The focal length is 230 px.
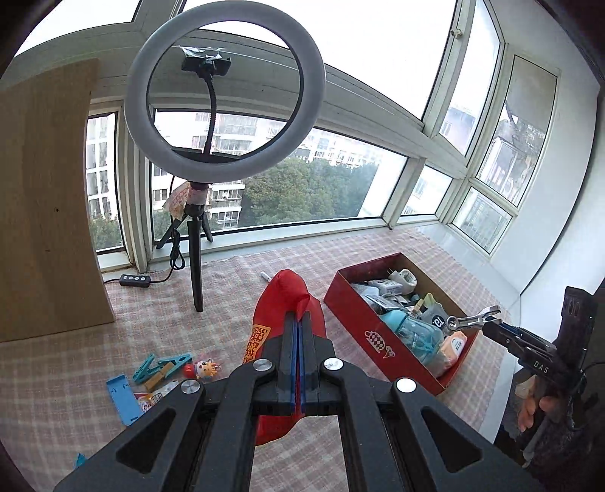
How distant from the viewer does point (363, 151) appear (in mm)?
639

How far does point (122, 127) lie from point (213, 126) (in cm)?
16.3

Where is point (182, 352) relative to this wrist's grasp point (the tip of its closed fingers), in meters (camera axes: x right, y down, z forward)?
(-0.182, 0.114, 0.179)

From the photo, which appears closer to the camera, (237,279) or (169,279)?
(169,279)

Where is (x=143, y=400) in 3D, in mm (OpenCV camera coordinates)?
(-217, 199, 222)

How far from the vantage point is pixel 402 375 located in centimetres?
33.8

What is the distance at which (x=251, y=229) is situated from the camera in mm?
593

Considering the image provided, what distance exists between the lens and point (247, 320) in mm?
397

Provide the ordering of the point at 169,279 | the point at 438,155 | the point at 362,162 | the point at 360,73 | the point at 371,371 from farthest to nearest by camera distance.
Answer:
the point at 438,155 → the point at 362,162 → the point at 360,73 → the point at 169,279 → the point at 371,371

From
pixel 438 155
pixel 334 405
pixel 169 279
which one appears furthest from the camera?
pixel 438 155

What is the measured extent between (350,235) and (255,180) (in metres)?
0.39

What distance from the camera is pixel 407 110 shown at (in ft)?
2.04

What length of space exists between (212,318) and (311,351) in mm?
337

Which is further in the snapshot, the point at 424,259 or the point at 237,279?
the point at 424,259

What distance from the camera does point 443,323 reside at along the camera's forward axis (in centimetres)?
42.6

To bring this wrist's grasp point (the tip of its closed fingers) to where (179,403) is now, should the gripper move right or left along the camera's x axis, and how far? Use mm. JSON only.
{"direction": "left", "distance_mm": 38}

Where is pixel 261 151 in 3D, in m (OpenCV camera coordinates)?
(-0.052, -0.146, 0.297)

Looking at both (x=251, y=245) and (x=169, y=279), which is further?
(x=251, y=245)

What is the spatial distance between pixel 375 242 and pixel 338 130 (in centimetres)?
42.5

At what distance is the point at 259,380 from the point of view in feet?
0.24

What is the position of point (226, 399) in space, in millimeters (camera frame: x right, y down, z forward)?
(-23, 45, 60)

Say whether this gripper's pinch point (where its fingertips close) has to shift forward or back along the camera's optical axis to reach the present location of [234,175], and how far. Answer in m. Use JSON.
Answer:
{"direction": "forward", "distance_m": 0.170}

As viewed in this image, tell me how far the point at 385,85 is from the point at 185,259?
2.353 feet

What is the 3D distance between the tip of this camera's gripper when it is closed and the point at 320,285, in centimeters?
40.1

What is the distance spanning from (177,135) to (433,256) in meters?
0.97

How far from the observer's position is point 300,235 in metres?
0.65

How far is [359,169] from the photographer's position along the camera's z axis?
68.5cm
